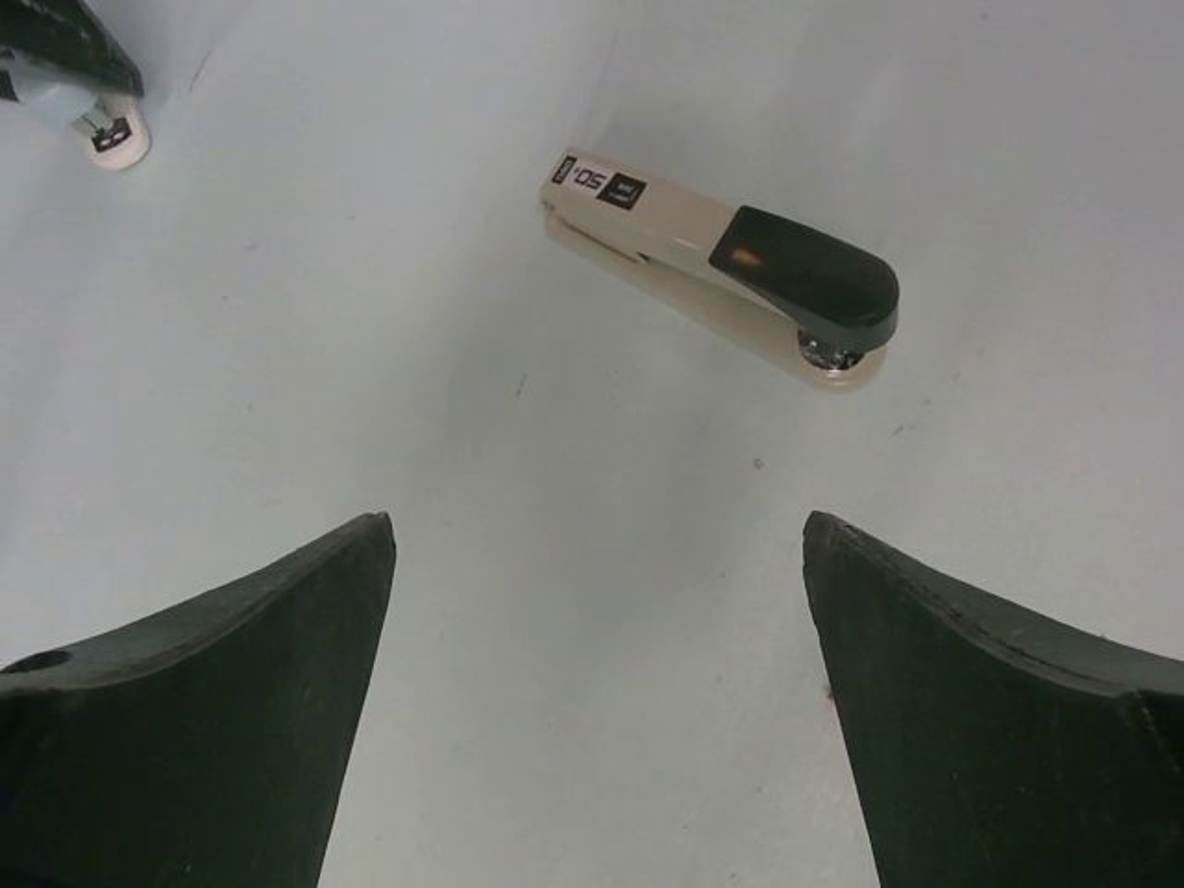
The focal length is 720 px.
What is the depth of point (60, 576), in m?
0.335
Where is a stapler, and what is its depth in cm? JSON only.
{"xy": [796, 295], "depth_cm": 24.2}
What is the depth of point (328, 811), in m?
0.115
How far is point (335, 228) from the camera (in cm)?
34.4
